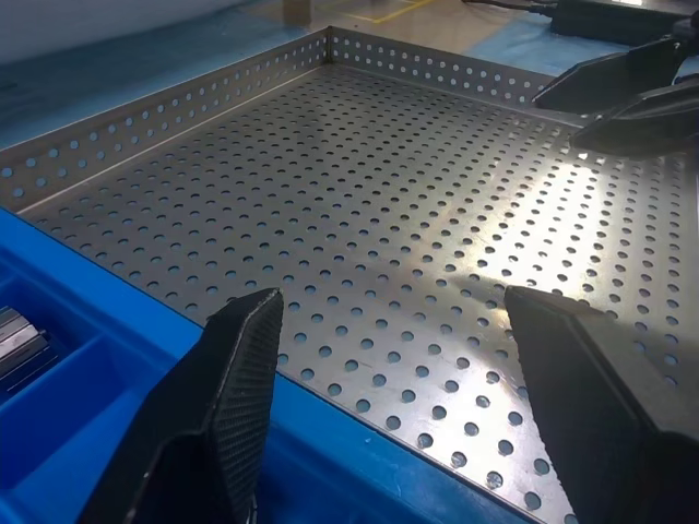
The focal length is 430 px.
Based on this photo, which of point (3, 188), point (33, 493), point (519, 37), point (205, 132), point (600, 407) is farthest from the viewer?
point (519, 37)

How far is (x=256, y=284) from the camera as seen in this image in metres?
0.243

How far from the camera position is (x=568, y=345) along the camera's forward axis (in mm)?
77

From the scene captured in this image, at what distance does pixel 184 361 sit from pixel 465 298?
189 mm

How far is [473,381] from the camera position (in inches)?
7.82

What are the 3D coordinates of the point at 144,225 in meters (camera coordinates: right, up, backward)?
(-0.134, 0.026, -0.279)

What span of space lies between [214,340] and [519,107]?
0.439 metres

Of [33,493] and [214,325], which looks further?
[33,493]

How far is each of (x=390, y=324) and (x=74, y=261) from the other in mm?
144

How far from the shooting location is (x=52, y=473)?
0.497ft

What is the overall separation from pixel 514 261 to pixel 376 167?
133 mm

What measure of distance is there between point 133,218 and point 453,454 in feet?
0.791

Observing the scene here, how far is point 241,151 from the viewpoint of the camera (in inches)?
13.84

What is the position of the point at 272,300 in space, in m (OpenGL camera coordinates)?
(-0.018, -0.008, -0.099)

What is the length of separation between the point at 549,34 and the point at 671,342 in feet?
1.931

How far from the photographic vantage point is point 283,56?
0.443 metres

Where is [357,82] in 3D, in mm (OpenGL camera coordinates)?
(8, 202, -469)

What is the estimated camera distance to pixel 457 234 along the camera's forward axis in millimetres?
281

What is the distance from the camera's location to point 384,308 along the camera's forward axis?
231 millimetres

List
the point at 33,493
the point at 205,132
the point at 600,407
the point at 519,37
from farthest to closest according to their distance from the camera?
the point at 519,37, the point at 205,132, the point at 33,493, the point at 600,407

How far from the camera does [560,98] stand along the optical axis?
0.803 ft

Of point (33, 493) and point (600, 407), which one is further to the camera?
point (33, 493)

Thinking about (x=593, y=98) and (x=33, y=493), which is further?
(x=593, y=98)
